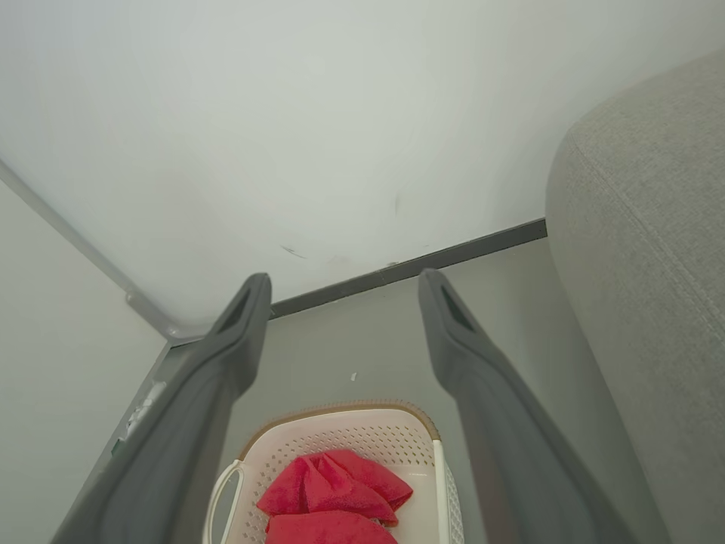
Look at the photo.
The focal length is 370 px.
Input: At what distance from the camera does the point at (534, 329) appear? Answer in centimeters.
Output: About 63.4 centimeters from the camera.
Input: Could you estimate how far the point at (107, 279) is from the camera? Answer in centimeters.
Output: 84.7 centimeters, roughly.
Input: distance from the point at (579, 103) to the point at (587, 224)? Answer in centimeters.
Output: Somewhere around 35.5 centimeters.
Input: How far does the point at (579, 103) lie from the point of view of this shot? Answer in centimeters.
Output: It's roughly 59.3 centimeters from the lens.
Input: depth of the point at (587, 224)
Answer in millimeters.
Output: That's 345 millimeters.
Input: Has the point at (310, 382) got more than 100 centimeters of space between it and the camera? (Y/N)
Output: N.
